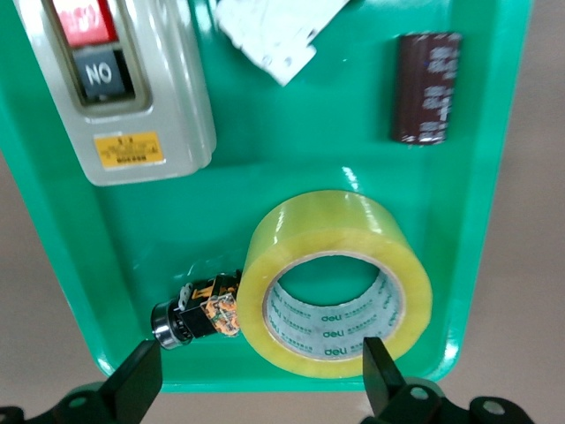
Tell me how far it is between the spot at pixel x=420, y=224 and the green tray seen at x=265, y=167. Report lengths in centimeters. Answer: ~10.7 cm
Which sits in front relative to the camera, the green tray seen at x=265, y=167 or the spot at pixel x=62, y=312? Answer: the green tray seen at x=265, y=167
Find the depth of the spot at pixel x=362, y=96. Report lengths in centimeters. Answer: ~18.8 cm
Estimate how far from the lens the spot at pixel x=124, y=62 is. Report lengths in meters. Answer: ~0.142 m
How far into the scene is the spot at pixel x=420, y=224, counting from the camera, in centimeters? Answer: ~22.2 cm
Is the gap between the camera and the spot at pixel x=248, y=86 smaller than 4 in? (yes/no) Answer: no
